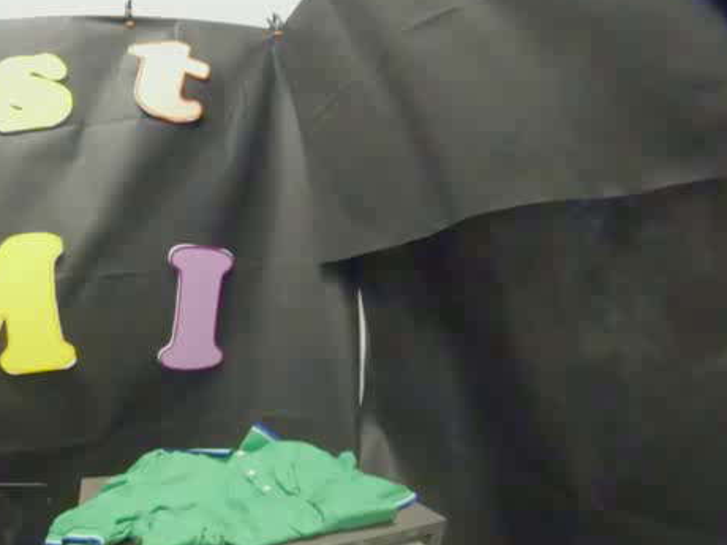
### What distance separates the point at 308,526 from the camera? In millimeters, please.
434 mm from the camera.

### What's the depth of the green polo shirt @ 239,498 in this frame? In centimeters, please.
The depth is 48 cm.

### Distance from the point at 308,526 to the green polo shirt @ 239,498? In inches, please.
About 4 in, straight-line.

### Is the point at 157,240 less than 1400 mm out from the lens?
yes

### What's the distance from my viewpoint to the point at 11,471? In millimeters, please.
Roughly 726 mm.

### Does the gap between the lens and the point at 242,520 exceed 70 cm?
no

